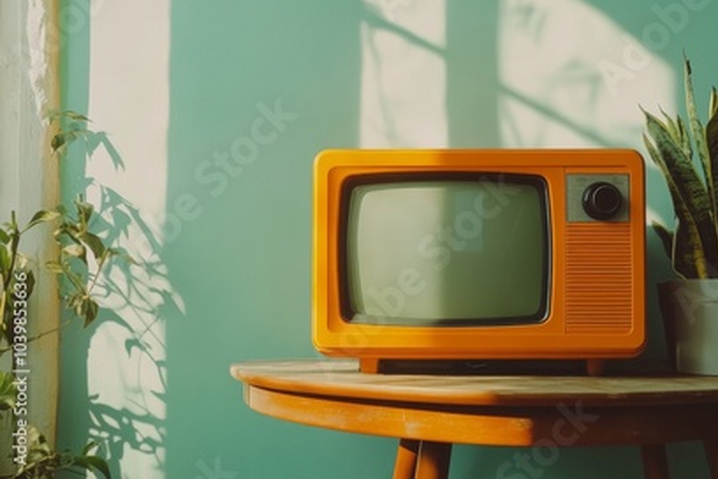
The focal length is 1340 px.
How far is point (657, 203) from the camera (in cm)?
226.9
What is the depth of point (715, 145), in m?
1.917
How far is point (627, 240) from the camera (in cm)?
185.1
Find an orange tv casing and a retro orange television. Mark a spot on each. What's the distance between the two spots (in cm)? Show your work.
Orange tv casing: pixel (572, 261), depth ≈ 185.1 cm
Retro orange television: pixel (477, 256), depth ≈ 190.7 cm
Difference in the image plane ≈ 13.0 cm
Depth difference = 190.7 − 185.1 = 5.6 cm
Straight-line distance = √(difference in the image plane² + depth difference²) = √(13.0² + 5.6²) = 14.2 cm
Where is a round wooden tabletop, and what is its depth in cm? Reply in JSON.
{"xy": [527, 386], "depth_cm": 168.7}
